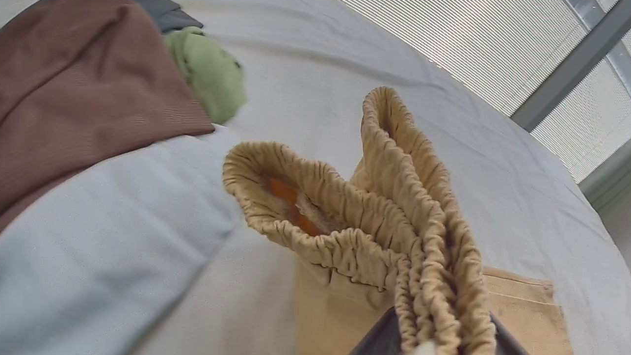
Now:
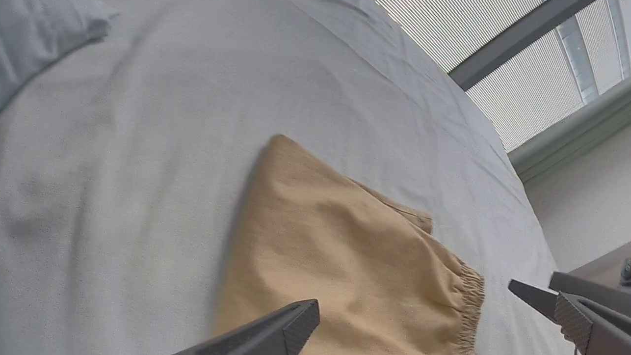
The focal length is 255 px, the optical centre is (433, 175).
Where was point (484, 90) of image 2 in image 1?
[547, 127]
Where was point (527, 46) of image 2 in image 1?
[582, 78]
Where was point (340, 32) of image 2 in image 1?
[434, 119]
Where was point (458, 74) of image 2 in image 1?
[521, 116]
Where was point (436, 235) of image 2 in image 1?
[556, 299]
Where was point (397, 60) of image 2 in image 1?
[478, 127]
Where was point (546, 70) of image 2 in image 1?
[603, 96]
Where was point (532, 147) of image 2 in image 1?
[601, 174]
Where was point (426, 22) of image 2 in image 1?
[483, 74]
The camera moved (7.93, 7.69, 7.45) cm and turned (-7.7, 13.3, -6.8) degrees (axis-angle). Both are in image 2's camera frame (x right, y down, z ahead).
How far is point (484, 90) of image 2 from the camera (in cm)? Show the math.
In image 1: (547, 127)
Lens distortion: too large to triangulate
Depth ≈ 143.0 cm
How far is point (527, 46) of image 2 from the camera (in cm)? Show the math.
In image 1: (582, 78)
Lens distortion: too large to triangulate
Depth ≈ 122.5 cm
